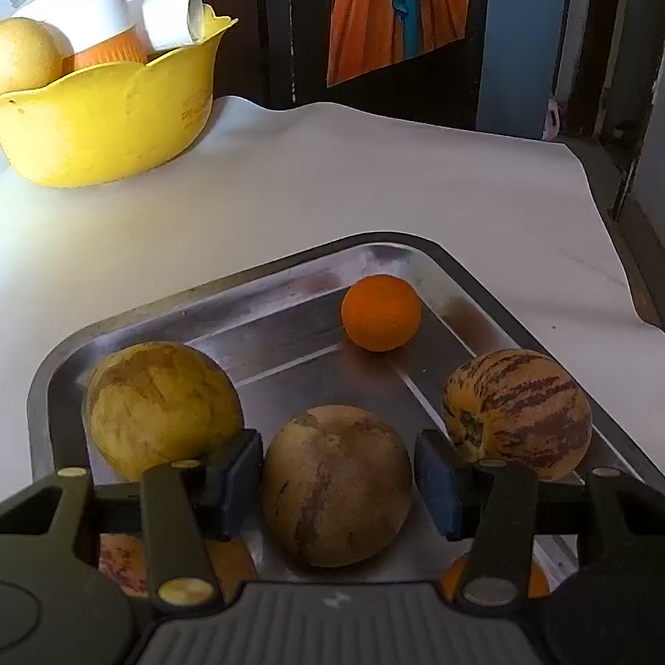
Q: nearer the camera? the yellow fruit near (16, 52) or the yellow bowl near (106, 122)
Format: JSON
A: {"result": "yellow fruit"}
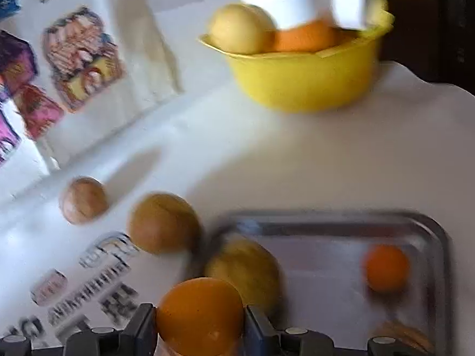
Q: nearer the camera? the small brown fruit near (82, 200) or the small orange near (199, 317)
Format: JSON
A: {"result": "small orange"}
